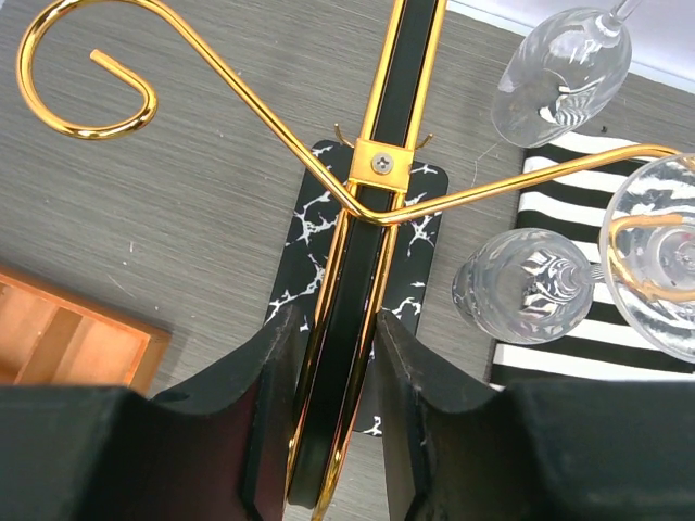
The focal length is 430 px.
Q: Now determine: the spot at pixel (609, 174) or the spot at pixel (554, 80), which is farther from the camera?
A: spot at pixel (609, 174)
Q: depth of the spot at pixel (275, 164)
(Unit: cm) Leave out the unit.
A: 43.7
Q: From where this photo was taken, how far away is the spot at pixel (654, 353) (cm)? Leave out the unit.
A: 40.6
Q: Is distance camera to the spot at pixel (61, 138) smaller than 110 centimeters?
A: yes
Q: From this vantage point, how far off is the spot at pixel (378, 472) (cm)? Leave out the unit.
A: 9.1
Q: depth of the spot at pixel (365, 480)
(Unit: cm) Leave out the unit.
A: 39.2
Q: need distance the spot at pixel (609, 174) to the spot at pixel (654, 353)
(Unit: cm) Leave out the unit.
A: 18.2
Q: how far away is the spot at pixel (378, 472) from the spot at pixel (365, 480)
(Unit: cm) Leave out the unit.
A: 33.9
